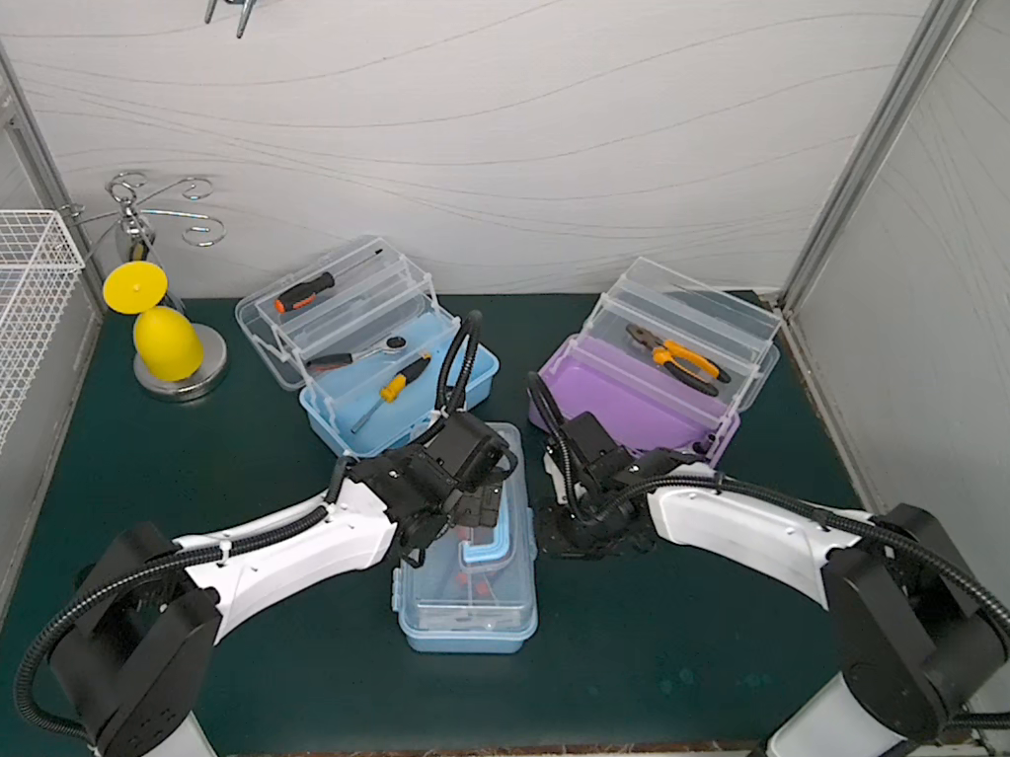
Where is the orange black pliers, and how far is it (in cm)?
(687, 365), 106.6 cm
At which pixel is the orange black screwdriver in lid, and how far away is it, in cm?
(301, 296), 103.0 cm
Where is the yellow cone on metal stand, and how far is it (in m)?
(176, 357), 0.971 m
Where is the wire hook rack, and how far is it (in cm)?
(129, 216), 91.7 cm
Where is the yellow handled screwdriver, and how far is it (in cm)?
(392, 390), 109.1 cm
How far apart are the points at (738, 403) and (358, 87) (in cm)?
66.9
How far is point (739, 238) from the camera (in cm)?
118.3
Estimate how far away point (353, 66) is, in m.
0.941
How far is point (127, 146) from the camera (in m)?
1.025
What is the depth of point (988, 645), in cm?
47.3
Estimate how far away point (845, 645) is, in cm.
49.0
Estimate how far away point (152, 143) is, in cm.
102.8
